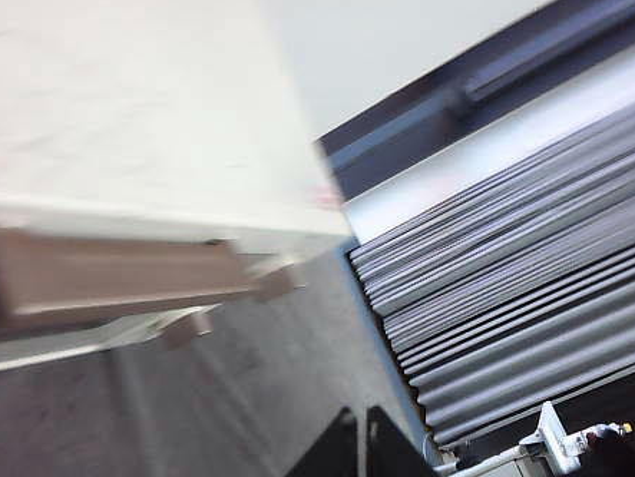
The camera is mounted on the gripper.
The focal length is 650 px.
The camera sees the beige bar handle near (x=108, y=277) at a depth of 20.9 centimetres.
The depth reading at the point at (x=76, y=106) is 21.2 centimetres.
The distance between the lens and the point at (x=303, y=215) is 35.2 centimetres.
